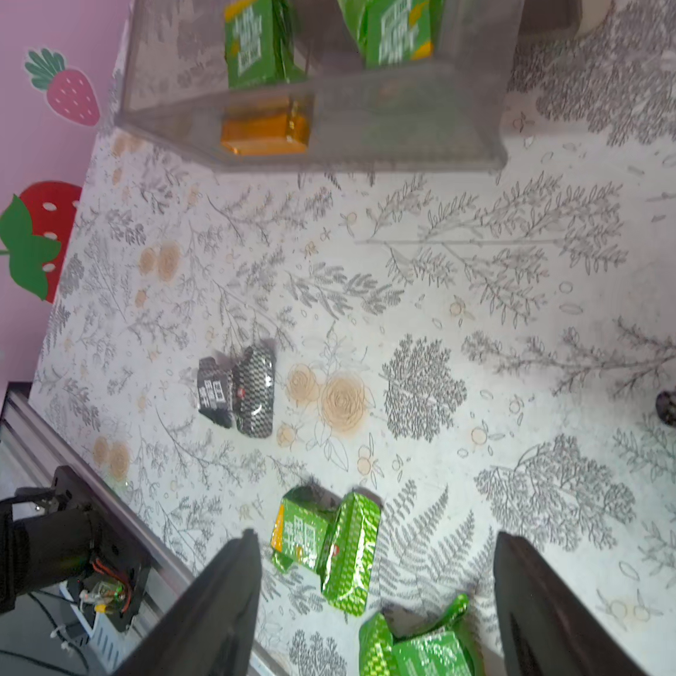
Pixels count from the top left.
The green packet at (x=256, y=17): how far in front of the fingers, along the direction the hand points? 19.0 centimeters
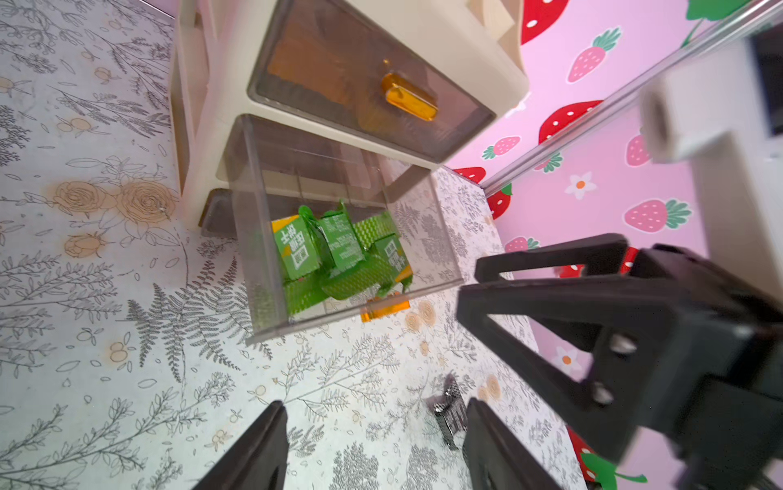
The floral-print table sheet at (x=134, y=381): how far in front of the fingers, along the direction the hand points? 7.5 centimeters
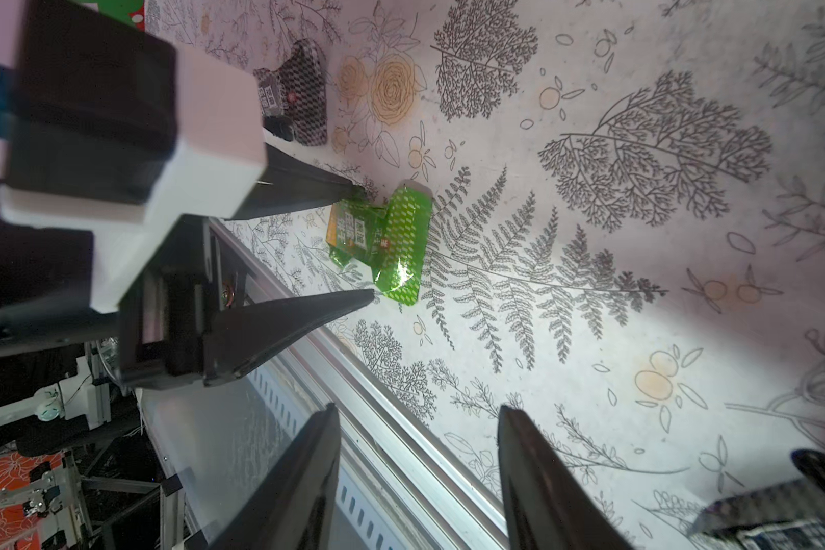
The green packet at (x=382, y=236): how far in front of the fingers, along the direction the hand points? 12.7 centimeters
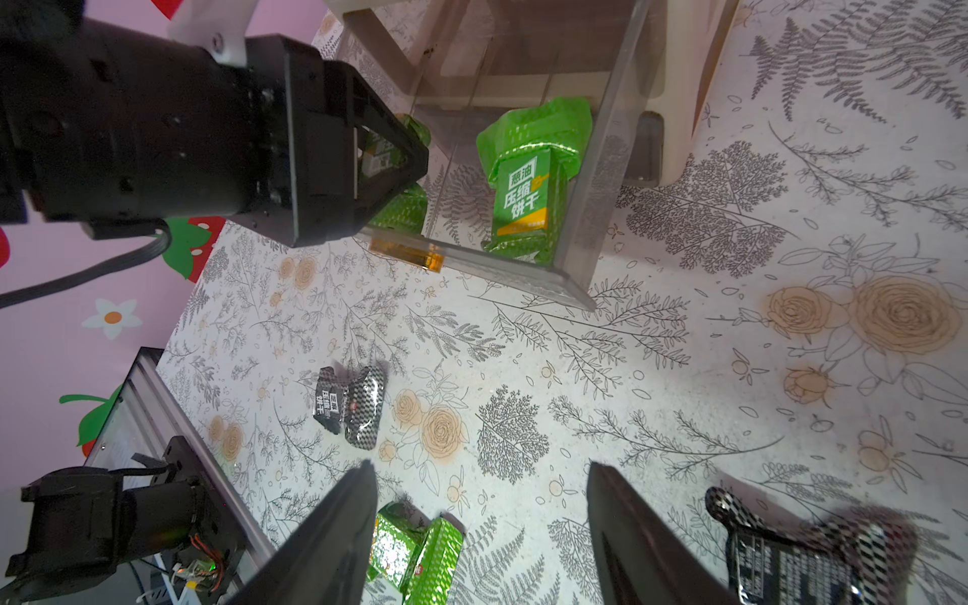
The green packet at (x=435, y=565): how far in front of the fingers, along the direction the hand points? 7.7 centimeters
